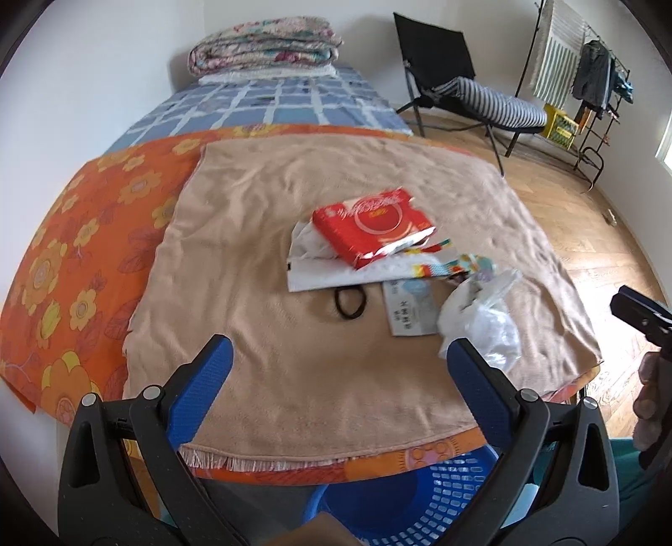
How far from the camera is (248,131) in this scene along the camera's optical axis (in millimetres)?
505

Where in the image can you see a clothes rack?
(612, 121)

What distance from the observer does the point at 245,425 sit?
0.591ft

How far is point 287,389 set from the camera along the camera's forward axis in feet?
0.67

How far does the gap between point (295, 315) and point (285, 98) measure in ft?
2.67

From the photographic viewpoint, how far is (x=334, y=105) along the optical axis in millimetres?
713

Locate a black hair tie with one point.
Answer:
[350, 303]

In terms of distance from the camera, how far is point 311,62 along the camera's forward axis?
37.39 inches

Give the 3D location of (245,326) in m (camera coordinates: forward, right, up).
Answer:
(0.230, -0.087, -0.058)

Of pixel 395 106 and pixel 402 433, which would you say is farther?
pixel 395 106

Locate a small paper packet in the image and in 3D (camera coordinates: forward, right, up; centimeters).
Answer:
[410,313], at (25.8, 7.5, -5.0)

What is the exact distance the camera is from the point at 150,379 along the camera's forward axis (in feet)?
0.60

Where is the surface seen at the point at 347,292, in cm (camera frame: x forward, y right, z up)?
(26.6, 1.0, -2.7)

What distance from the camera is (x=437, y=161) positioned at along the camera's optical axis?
477 millimetres

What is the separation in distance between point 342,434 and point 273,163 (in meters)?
0.39

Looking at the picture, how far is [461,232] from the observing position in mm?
350

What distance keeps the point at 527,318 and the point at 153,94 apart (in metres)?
1.44

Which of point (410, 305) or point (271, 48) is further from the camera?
point (271, 48)

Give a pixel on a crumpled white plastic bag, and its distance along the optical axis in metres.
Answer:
(483, 319), 0.192 metres

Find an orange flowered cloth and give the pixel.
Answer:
[76, 261]

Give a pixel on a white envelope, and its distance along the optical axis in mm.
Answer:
(336, 273), 265 mm

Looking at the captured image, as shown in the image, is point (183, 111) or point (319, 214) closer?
point (319, 214)

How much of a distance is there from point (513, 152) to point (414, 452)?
2.11m
